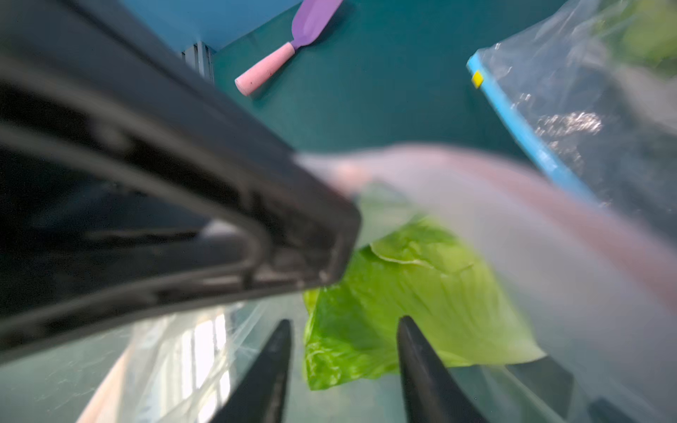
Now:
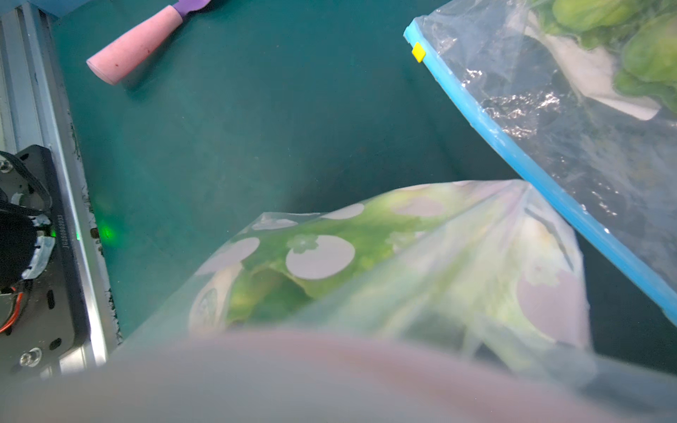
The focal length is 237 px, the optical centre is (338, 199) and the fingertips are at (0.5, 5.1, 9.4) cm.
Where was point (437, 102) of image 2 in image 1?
[490, 121]
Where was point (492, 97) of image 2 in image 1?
[539, 116]
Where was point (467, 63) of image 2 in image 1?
[519, 88]
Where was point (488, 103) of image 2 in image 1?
[535, 121]
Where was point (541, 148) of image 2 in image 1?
[581, 162]
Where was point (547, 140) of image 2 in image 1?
[587, 156]
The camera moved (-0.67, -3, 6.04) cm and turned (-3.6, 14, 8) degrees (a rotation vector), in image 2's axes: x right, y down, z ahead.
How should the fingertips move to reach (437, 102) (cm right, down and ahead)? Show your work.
Match in image 1: (490, 121)
Lens distortion: small
Corrected for the turn = (490, 121) rotated by (3.6, -14, -8) degrees = (409, 99)
Parallax in x = 409 − 437 = -28 px
Pixels from centre = 409 − 338 = 71 px
Depth = (focal length × move right − pixels from centre × move ahead) / parallax = (237 × (-0.67) − 71 × 6.04) / (-28) = (-158.79 − 428.84) / (-28) = -587.63 / (-28) = 21.0 cm
Right of the camera ≈ 8.8 cm
Down from the camera ≈ -8.0 cm
From the fingertips = (right, down, depth) − fingertips = (8.8, -8.0, 21.0) − (0.5, 5.1, 9.4) = (8.3, -13.1, 11.6) cm
Is that point where the fingertips would close? no
